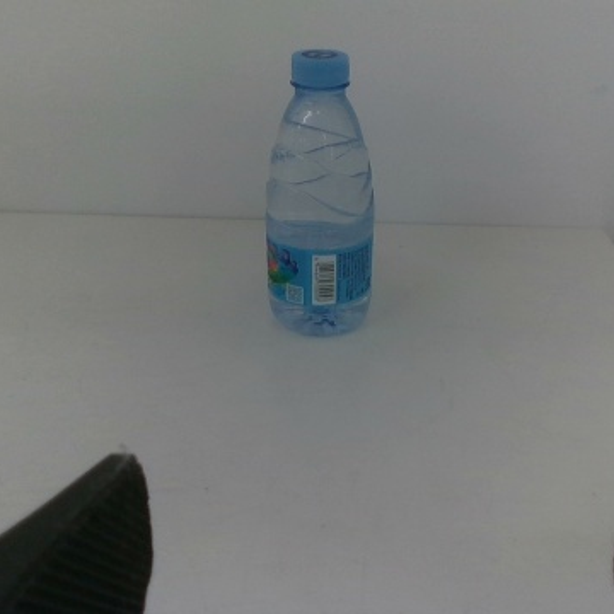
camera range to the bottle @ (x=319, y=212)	44.3 centimetres
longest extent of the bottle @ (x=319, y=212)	16.6 centimetres
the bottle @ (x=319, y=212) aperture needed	6.3 centimetres
